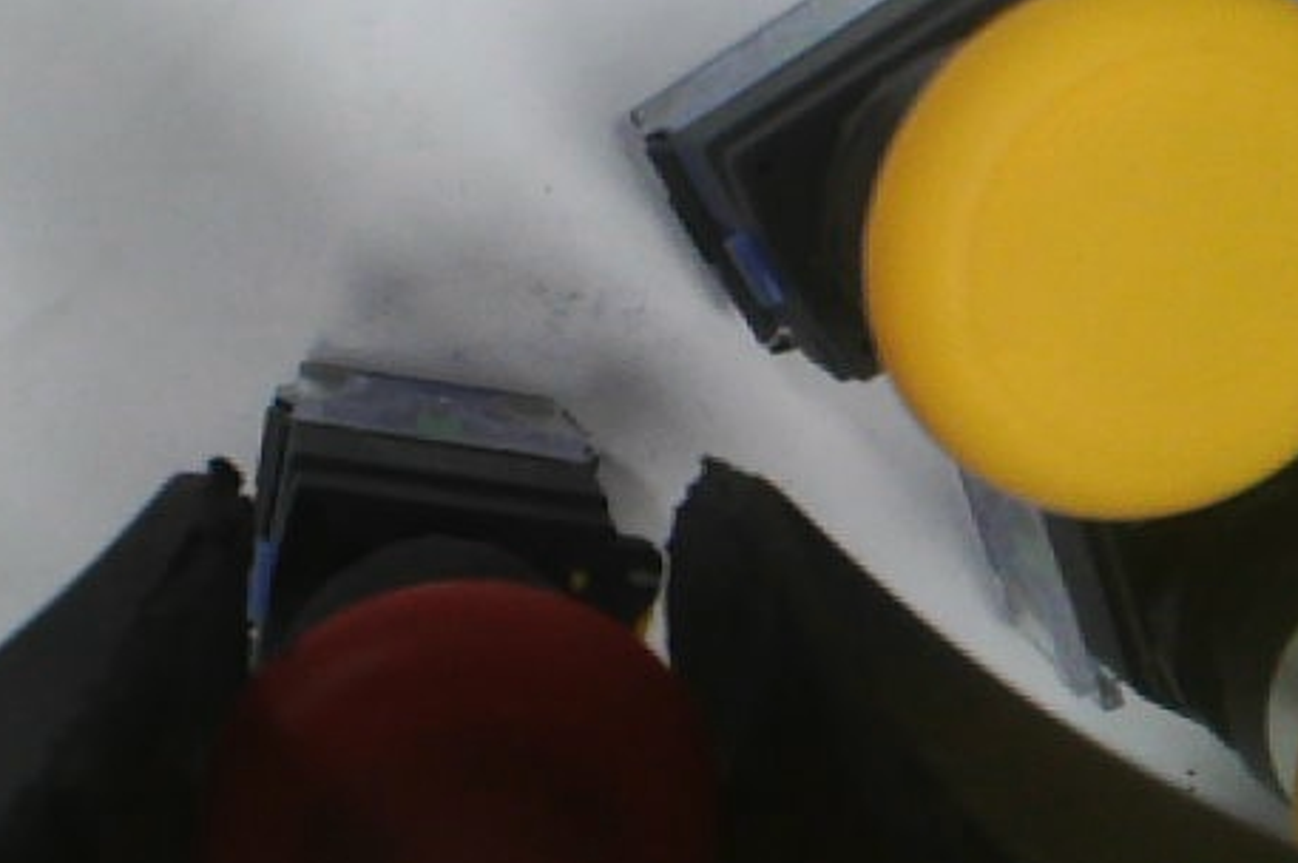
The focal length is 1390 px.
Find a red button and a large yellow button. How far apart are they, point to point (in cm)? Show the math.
Red button: pixel (458, 787), depth ~ 9.9 cm
Large yellow button: pixel (1126, 237), depth ~ 9.4 cm
Offset across the image ~ 5.9 cm
Depth offset = 9.9 - 9.4 = 0.5 cm
Total distance = sqrt(offset across the image**2 + depth offset**2) = sqrt(5.9**2 + 0.5**2) = 5.9 cm
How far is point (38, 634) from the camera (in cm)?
9.2
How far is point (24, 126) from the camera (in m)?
0.161
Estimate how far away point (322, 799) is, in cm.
9.9
